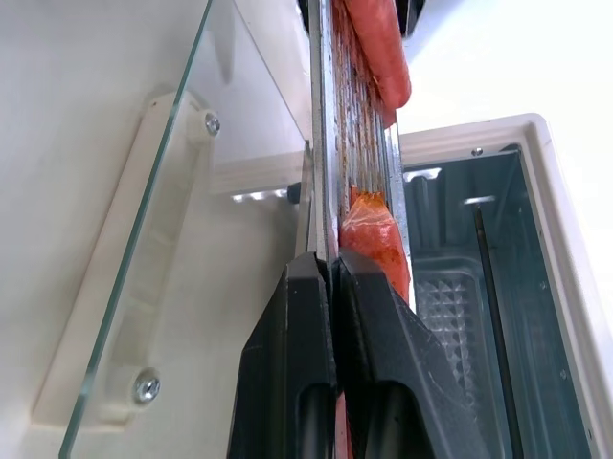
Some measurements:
What is the distance between the camera and the spot at pixel (519, 162)? (in cm) Tell me briefly. The spot at pixel (519, 162) sits about 24.6 cm away.
i need the depth for the spot at pixel (314, 39)
(in cm) Tell me briefly. Close to 10.4 cm.
Estimate the camera's range to the spot at pixel (464, 256). (in cm) Tell me briefly. Around 34.9 cm.
Which one's further back, the spot at pixel (570, 348) or the spot at pixel (82, 177)? Tell me briefly. I'd go with the spot at pixel (570, 348).
